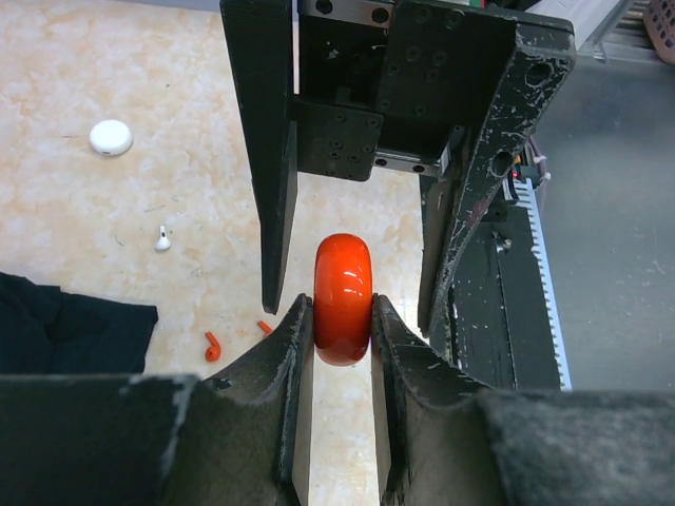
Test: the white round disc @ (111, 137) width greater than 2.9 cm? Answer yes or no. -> yes
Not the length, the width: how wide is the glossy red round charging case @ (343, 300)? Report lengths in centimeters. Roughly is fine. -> 2 cm
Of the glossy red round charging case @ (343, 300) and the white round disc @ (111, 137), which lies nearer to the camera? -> the glossy red round charging case
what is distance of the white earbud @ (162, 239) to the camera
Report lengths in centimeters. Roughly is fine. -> 47 cm
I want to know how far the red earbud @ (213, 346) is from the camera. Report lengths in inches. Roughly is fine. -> 17 in
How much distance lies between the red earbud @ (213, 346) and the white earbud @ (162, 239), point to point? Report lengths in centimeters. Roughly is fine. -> 14 cm
